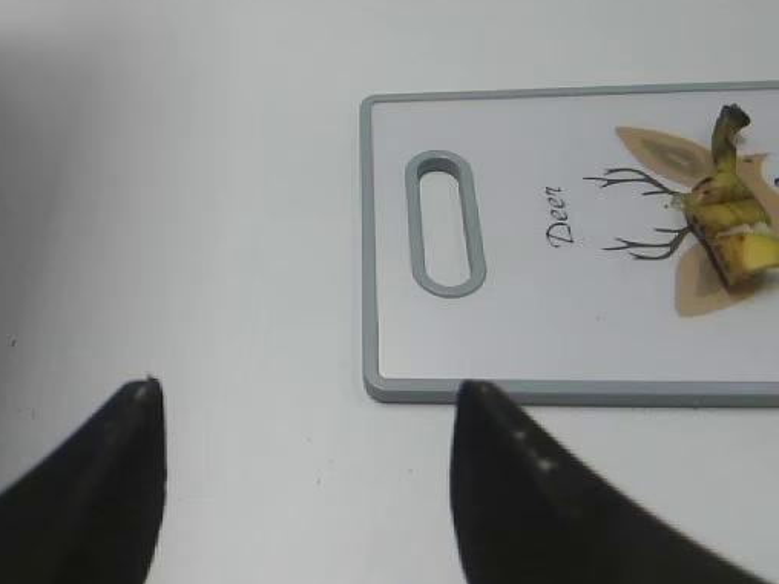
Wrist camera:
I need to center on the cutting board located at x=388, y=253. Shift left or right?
Right.
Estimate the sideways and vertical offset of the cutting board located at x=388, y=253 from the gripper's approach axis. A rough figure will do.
Shift 5 cm to the right and 9 cm down.
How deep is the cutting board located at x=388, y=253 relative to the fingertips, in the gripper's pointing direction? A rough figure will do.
I'd say 30 cm.
